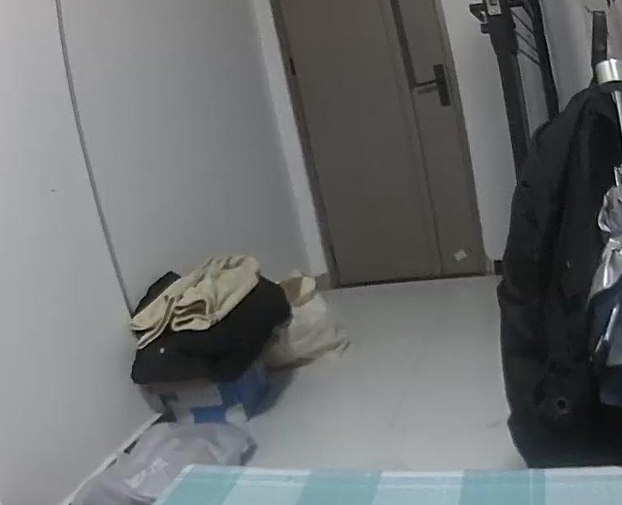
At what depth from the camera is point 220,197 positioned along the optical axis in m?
2.07

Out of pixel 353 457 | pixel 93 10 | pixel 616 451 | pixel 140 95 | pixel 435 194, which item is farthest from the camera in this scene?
pixel 435 194

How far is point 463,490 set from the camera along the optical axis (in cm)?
36.4

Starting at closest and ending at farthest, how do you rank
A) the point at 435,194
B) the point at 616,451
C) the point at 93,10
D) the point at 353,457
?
the point at 616,451, the point at 353,457, the point at 93,10, the point at 435,194

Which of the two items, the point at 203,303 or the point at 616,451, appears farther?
the point at 203,303

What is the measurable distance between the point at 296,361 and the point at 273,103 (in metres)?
1.45

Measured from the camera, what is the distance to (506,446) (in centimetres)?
105.2

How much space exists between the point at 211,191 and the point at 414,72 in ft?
3.77

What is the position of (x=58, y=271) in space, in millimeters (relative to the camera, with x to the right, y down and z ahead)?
(-680, 10, 1265)

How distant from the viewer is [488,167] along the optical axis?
2355 mm

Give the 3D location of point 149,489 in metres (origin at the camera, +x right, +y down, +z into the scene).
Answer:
(-0.369, 0.497, 0.995)

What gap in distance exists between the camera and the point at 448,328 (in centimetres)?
184.4

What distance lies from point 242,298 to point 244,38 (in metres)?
1.56

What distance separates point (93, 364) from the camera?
1.31 metres

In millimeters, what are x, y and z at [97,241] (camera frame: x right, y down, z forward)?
(-622, -64, 1417)

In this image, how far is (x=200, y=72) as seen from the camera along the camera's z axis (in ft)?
6.66

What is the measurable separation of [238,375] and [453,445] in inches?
23.19

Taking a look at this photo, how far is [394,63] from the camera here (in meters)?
2.41

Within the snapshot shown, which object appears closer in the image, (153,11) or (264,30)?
(153,11)

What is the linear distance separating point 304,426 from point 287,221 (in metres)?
1.39

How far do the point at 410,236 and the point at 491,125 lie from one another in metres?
0.71

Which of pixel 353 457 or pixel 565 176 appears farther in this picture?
pixel 353 457

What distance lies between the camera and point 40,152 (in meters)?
1.25
